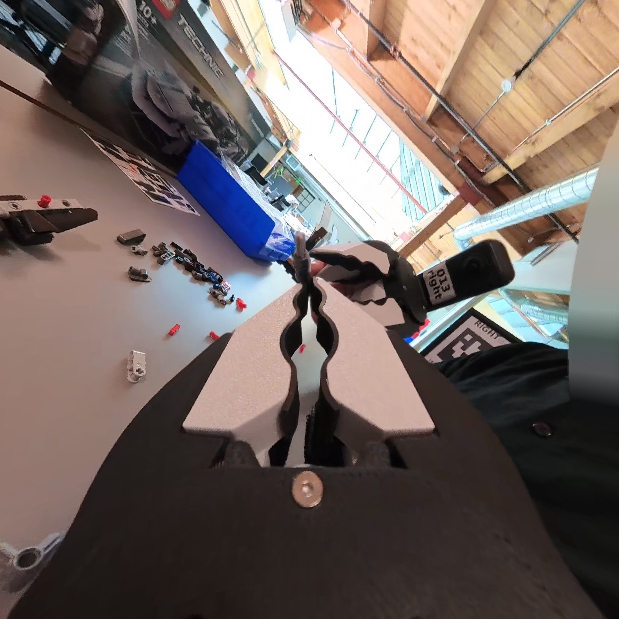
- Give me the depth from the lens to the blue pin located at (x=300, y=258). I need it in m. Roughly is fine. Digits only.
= 0.12
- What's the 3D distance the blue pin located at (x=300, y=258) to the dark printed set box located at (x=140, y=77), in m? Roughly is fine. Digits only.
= 0.61
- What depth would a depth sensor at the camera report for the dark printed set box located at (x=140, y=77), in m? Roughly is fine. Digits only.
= 0.47
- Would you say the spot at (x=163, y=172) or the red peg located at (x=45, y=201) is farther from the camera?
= spot at (x=163, y=172)
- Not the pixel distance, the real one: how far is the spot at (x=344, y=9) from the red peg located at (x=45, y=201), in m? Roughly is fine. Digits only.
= 5.43
